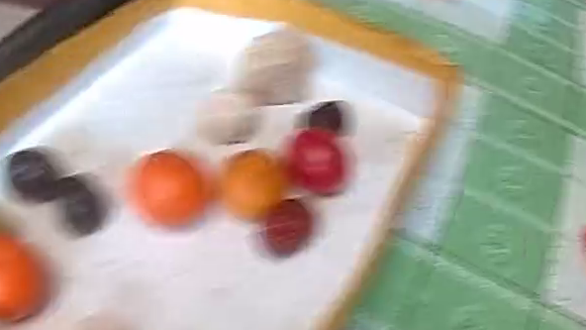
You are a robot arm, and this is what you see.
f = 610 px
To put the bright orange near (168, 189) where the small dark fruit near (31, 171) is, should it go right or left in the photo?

left

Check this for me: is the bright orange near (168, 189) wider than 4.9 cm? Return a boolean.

False

